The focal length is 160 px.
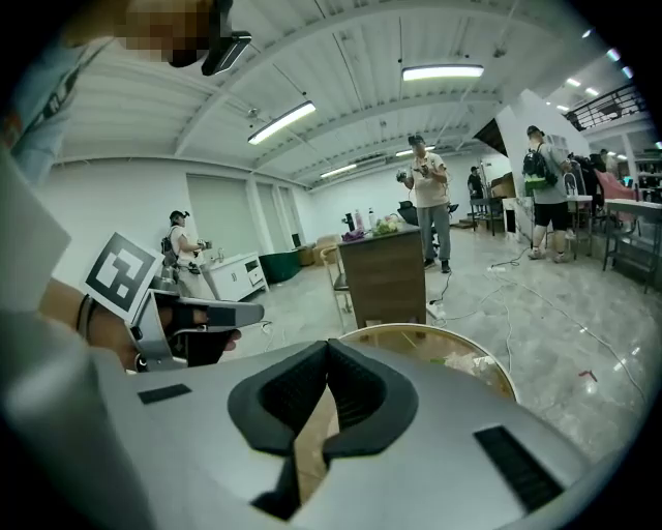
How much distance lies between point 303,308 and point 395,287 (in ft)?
4.147

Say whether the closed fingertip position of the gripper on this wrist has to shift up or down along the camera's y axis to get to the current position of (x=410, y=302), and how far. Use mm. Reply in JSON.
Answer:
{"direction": "down", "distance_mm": 206}

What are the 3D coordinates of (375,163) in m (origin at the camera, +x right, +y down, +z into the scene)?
(1.493, -3.069, 4.312)

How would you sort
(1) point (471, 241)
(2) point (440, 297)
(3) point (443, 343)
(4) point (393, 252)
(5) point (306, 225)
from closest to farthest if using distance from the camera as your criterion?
(3) point (443, 343)
(4) point (393, 252)
(2) point (440, 297)
(1) point (471, 241)
(5) point (306, 225)

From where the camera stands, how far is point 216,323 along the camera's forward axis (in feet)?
0.440

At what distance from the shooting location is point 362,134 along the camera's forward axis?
302.3 centimetres

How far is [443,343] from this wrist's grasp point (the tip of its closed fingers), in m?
0.534

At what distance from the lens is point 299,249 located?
3.993 meters

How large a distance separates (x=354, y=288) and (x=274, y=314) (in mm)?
1351

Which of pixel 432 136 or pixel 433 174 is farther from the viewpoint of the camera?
pixel 432 136

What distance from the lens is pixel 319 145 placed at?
3227 mm

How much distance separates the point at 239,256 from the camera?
249.2 cm

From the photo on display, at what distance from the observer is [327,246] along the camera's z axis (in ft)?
12.140

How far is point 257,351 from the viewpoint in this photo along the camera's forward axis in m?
1.218

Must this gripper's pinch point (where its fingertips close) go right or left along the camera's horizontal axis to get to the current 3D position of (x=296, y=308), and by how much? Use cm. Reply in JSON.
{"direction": "left", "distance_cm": 39.6}

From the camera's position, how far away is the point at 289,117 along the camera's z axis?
168.3 centimetres

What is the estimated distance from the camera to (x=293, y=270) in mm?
3489

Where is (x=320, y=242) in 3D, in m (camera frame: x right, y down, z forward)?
(-0.217, -0.476, 4.059)

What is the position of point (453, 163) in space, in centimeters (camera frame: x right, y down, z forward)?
(405.6, -317.1, 374.2)

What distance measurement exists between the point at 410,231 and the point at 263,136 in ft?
8.421

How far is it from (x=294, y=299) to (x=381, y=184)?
441.7 cm

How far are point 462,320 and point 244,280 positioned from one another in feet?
9.224

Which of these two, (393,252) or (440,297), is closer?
(393,252)

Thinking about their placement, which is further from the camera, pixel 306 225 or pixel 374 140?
pixel 306 225

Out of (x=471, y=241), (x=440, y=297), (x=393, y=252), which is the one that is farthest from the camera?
(x=471, y=241)

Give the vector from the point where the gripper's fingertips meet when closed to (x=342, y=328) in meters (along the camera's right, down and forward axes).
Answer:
(0.126, 0.504, 1.110)

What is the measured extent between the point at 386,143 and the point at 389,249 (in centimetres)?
425.4
